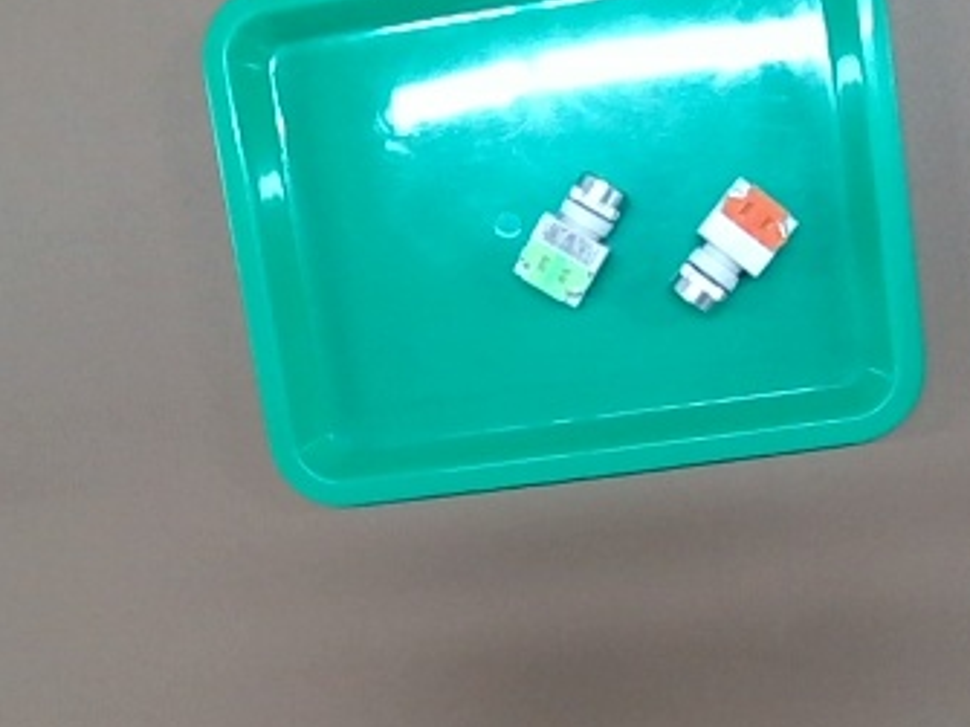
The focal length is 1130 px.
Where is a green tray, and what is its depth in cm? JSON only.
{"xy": [406, 111], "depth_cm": 57.4}
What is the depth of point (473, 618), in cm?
60.6
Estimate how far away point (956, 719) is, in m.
0.591
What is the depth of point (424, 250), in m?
0.583
